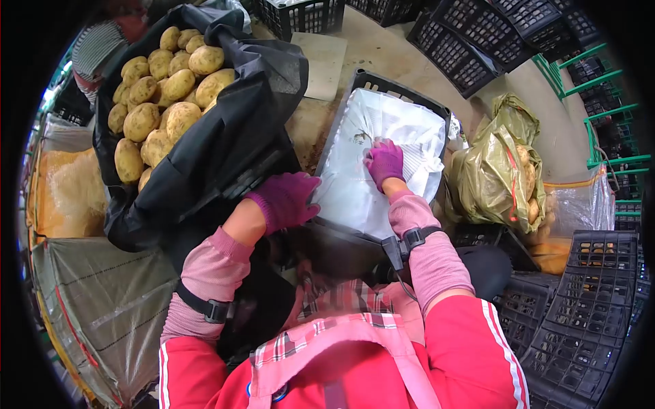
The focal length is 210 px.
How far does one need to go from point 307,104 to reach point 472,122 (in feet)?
2.737

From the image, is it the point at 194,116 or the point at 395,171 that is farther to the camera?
the point at 395,171

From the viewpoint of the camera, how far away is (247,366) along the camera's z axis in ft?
0.688

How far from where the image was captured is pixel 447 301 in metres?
0.235

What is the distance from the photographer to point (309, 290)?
464 mm

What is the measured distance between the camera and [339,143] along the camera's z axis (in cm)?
55.6

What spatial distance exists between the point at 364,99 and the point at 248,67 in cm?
44.2

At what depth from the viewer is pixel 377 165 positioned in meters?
0.471

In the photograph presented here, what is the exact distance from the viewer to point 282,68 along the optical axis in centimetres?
22.0

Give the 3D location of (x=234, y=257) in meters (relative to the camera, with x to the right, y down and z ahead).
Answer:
(-0.130, 0.046, 0.240)

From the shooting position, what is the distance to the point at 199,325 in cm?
21.7

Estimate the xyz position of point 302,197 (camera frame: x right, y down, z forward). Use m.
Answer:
(-0.052, -0.036, 0.319)

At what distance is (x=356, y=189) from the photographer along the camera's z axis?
0.552m

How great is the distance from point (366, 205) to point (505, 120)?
84.7cm

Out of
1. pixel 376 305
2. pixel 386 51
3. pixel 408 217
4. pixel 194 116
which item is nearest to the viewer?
pixel 194 116

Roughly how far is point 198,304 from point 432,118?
0.694 m

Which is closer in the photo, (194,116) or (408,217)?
(194,116)

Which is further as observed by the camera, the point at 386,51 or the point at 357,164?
the point at 386,51

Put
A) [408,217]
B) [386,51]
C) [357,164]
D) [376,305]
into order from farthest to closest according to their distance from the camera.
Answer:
[386,51] → [357,164] → [376,305] → [408,217]

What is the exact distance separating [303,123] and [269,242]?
0.504 m

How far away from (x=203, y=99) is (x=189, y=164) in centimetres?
15.7

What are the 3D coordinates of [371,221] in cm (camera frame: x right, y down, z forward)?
(9.0, 0.3, 54.0)

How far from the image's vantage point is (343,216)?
1.787 ft
